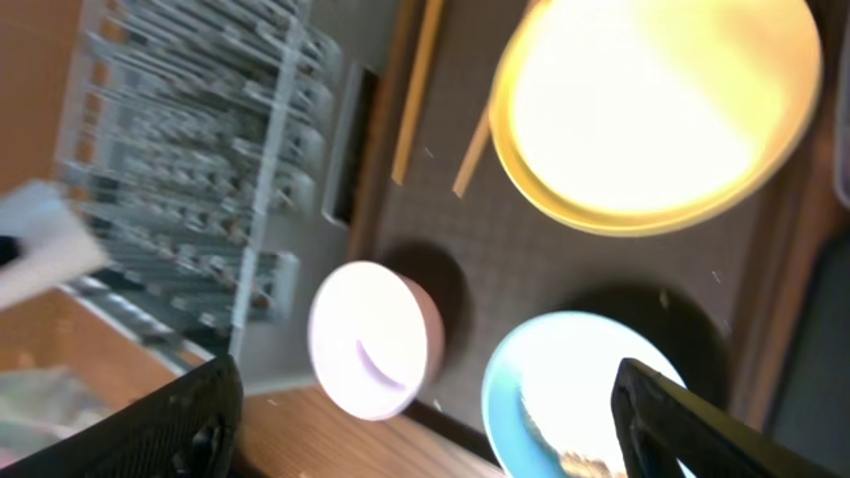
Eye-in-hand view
> Is the gripper lined up with the light blue bowl at pixel [574, 344] to within 2 inches?
[a] No
[b] Yes
[a] No
> How far must the arm move sideways so the gripper is aligned with the yellow plate at pixel [608, 221]?
[a] left by 4.8 inches
[b] right by 4.8 inches
[b] right by 4.8 inches
> How far must you still advance to be level with the light blue bowl at pixel [574, 344]?
[a] 5.8 inches
[b] 9.7 inches
[c] 3.4 inches
[a] 5.8 inches
> What's the approach distance from the fingertips to the yellow plate at pixel [608, 221]?
[a] 2.0 inches
[b] 3.9 inches
[c] 7.5 inches
[d] 14.4 inches
[c] 7.5 inches
